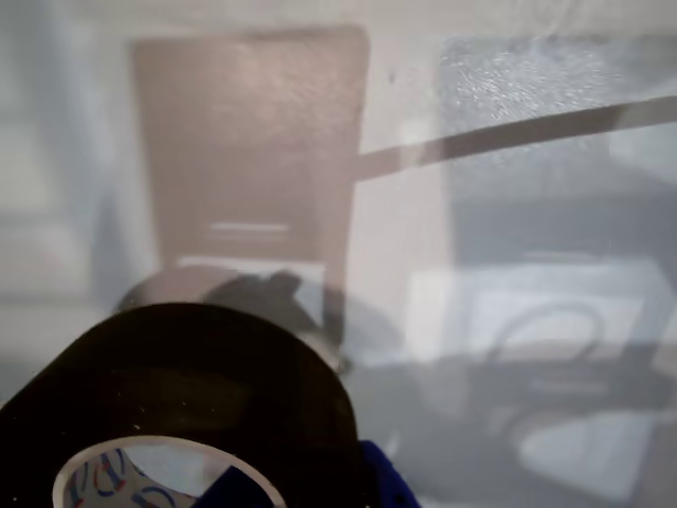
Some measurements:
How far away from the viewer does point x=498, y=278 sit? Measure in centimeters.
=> Roughly 8.1 cm
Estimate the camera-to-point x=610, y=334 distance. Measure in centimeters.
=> Roughly 8.2 cm
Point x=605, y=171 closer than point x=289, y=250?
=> Yes
